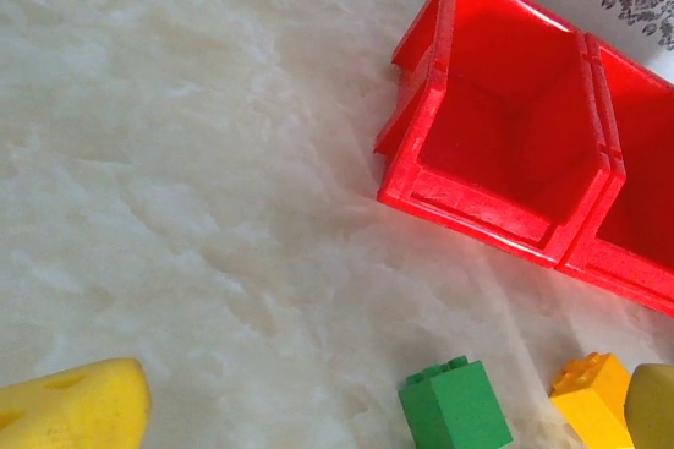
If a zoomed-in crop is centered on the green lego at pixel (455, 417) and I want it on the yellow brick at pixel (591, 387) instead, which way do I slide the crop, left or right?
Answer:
Right
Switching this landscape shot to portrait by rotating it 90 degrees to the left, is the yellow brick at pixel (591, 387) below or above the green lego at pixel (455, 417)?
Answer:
Above
